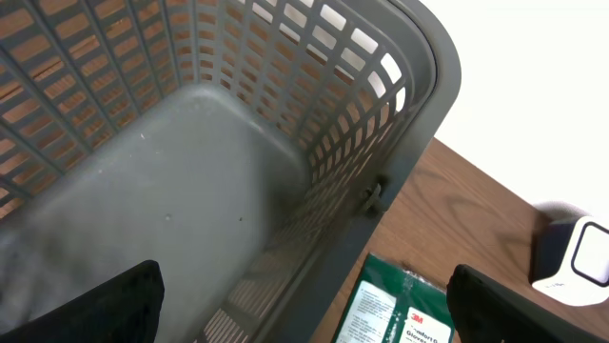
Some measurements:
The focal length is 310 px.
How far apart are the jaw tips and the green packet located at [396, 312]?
36.0 cm
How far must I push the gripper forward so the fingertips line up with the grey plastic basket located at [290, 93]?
31.2 cm
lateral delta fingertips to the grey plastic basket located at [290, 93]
left 2.0 cm
